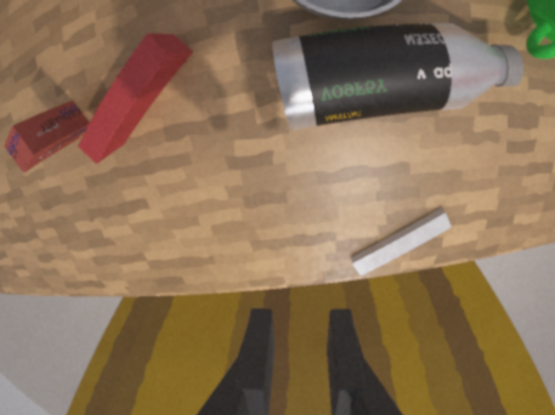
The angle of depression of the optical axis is 60 deg.
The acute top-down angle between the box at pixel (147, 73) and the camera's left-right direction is 45 deg.
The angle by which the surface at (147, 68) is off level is 1 deg.
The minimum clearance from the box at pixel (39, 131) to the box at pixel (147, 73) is 0.018 metres.
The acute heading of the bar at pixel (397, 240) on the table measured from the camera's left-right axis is 37 deg.
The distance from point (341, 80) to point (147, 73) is 0.111 metres.
